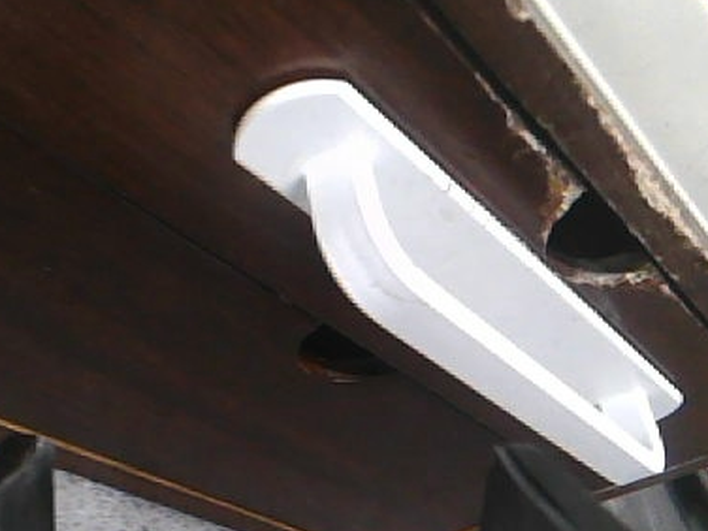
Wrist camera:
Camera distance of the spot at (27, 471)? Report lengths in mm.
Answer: 97 millimeters
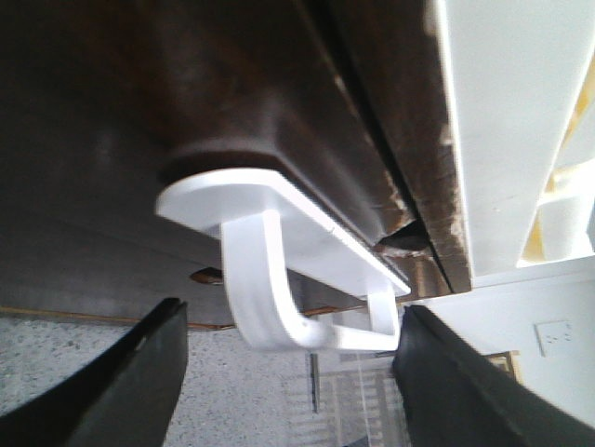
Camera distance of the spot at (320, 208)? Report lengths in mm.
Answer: 124 millimeters
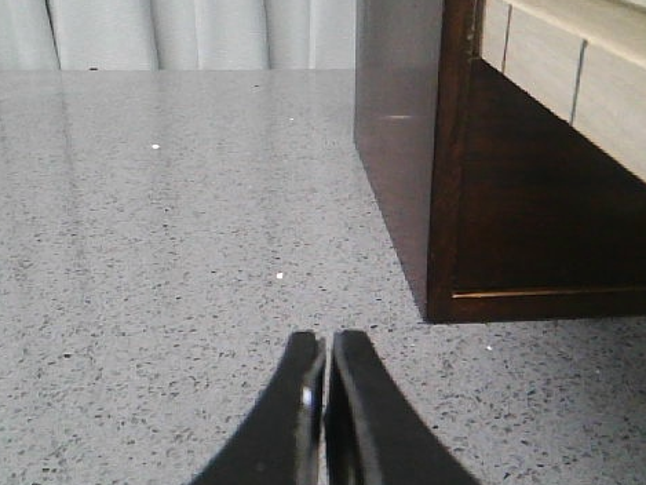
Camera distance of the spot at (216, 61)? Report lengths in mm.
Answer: 742 millimeters
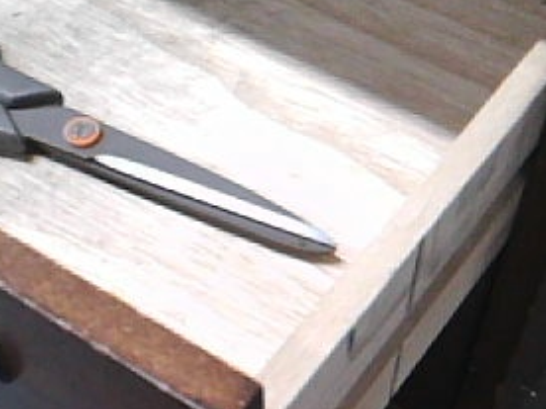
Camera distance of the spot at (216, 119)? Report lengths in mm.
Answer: 287 millimeters
